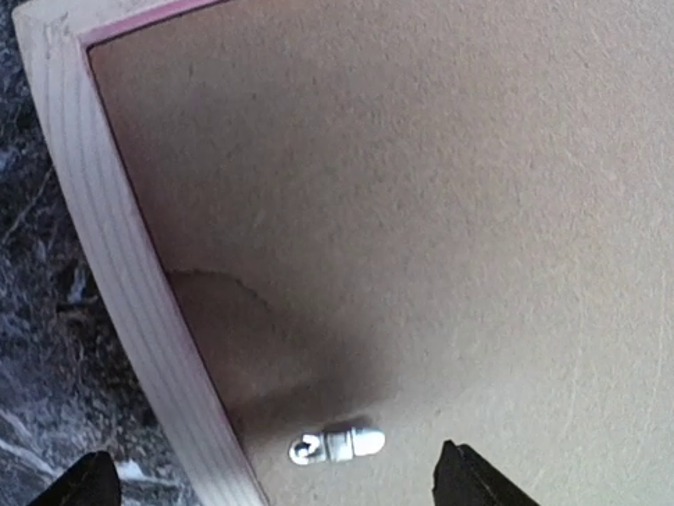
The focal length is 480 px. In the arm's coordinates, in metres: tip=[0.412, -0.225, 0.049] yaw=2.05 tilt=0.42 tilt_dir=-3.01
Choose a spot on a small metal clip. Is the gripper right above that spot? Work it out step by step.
Small metal clip: pixel (345, 445)
Spot straight below the gripper: (262, 426)
Offset right in the picture ≈ 0.023 m
Offset up in the picture ≈ -0.008 m
Picture right, in the arm's axes = (cos(yaw), sin(yaw)) = (cos(2.05), sin(2.05)) = (-0.461, 0.887)
Picture up, in the arm's axes = (-sin(yaw), cos(yaw)) = (-0.887, -0.461)
Move = offset right * picture right + offset up * picture up = 0.023 * (-0.461, 0.887) + (-0.008) * (-0.887, -0.461) = (-0.004, 0.024) m
Target = tip + move = (0.412, -0.225) + (-0.004, 0.024) = (0.408, -0.201) m
Length of the move = sqrt((-0.004)^2 + 0.024^2) = 0.024 m
Lined up (within 0.02 m)? 0.024 >= 0.02, so no
